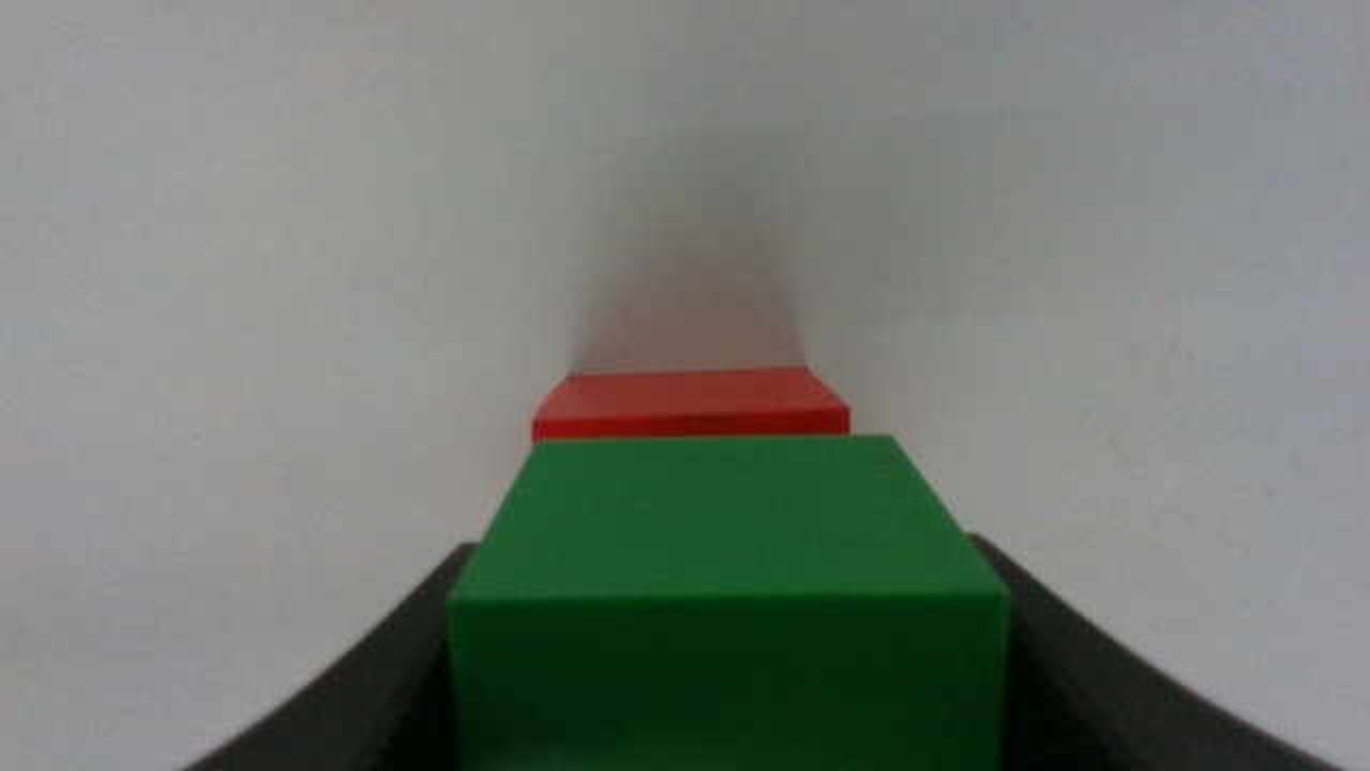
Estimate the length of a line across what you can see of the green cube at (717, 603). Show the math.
Actual size ≈ 5.3 cm
Edges: (450, 603), (1007, 603)
Apparent size = 1007 − 450 = 557 px
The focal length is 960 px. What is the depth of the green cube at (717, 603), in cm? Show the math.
Depth = focal length × actual size / apparent size = 960 × 5.3 / 557 = 9.1 cm
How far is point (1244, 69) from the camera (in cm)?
19.5
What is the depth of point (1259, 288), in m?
0.200
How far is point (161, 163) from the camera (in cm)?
18.6
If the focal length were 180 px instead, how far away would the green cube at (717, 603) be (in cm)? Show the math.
Depth = focal length × actual size / apparent size = 180 × 5.3 / 557 = 1.7 cm
